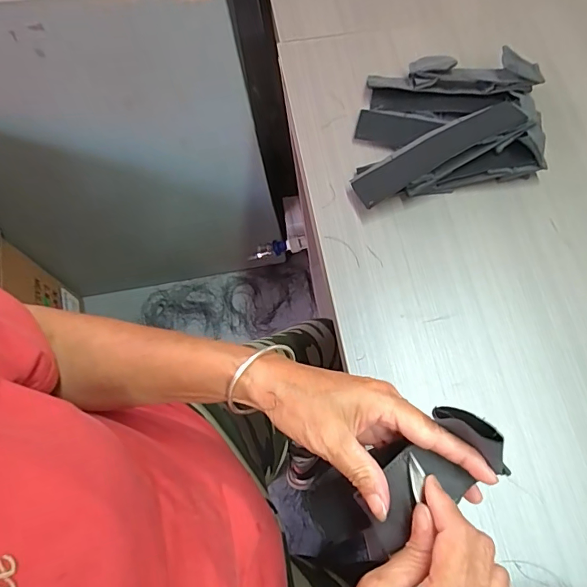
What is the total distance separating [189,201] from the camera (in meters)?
1.078

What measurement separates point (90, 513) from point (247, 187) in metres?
0.897

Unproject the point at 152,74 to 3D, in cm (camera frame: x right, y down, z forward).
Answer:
(-20.9, -33.6, 79.5)

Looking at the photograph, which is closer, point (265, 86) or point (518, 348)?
point (518, 348)

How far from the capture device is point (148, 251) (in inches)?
47.87

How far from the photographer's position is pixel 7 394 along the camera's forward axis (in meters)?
0.246

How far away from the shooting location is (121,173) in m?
0.983

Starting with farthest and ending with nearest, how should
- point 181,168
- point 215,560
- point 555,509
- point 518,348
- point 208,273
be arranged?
point 208,273, point 181,168, point 518,348, point 555,509, point 215,560

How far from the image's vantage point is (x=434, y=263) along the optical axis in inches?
17.85

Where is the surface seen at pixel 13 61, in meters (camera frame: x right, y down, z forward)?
(-0.389, -0.325, 0.758)

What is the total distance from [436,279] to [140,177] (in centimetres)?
74.0

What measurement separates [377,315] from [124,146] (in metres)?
0.667

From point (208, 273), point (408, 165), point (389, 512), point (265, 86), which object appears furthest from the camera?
point (265, 86)

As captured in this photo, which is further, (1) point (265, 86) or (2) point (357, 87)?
(1) point (265, 86)

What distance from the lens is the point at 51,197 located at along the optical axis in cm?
101.8

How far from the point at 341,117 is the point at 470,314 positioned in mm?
276

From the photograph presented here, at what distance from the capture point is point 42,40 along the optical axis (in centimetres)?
73.6

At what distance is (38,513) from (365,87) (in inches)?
20.45

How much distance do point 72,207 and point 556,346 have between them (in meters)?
0.981

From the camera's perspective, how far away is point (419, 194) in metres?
0.484

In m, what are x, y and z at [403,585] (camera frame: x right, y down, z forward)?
(0.060, 0.157, 0.220)

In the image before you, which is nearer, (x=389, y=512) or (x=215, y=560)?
(x=389, y=512)

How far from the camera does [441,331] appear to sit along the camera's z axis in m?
0.424
